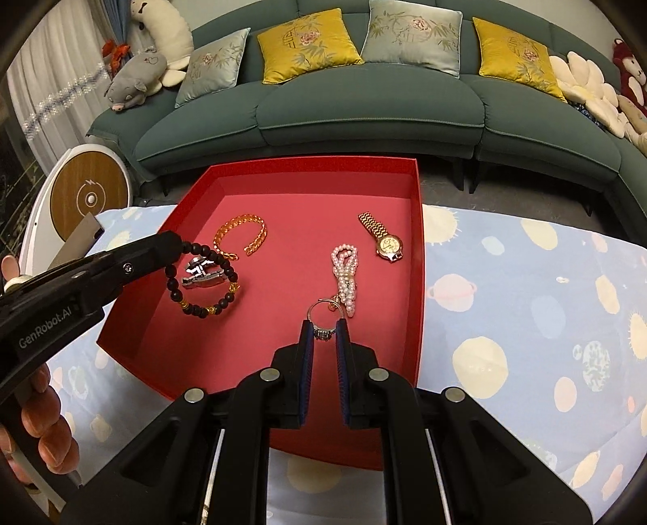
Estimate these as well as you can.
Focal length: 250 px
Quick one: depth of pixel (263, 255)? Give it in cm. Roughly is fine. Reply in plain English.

Approximately 23 centimetres.

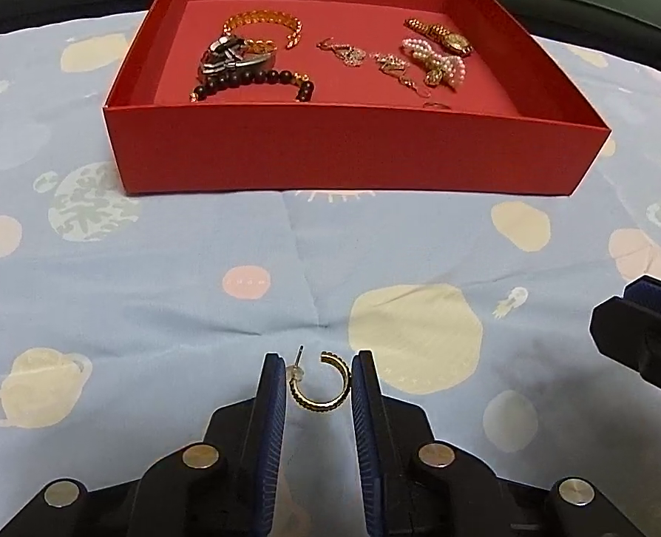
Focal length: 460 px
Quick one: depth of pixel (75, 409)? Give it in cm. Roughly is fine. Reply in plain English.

Approximately 14 centimetres.

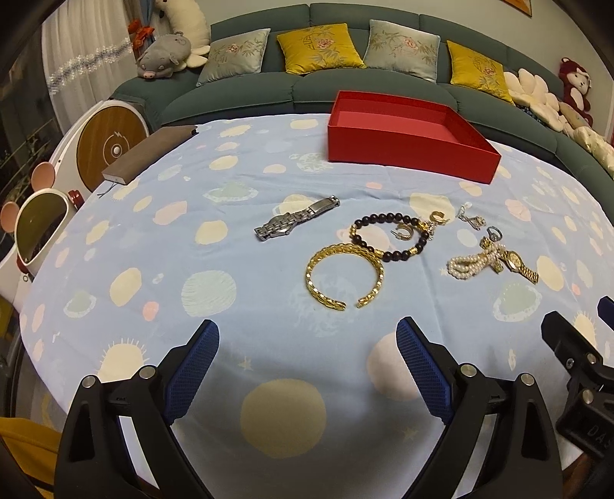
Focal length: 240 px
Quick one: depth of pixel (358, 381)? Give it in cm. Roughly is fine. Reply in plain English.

Approximately 13 centimetres.

